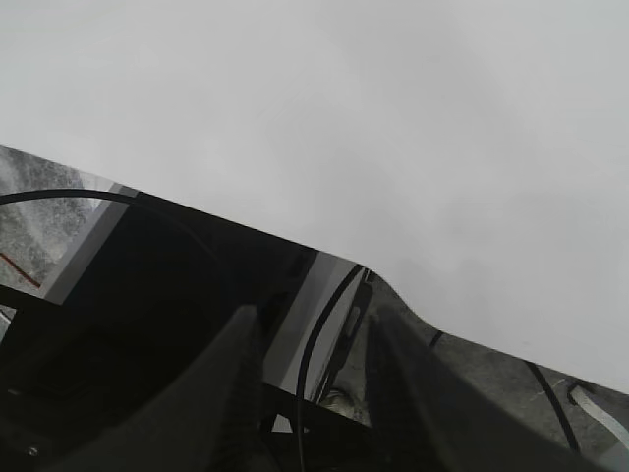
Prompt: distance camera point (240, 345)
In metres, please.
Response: 0.095

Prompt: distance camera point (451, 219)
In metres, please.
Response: 0.260

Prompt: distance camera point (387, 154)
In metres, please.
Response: 0.253

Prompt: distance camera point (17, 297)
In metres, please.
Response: 0.498

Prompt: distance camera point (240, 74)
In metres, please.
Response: 0.251

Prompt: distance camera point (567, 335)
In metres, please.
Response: 0.272

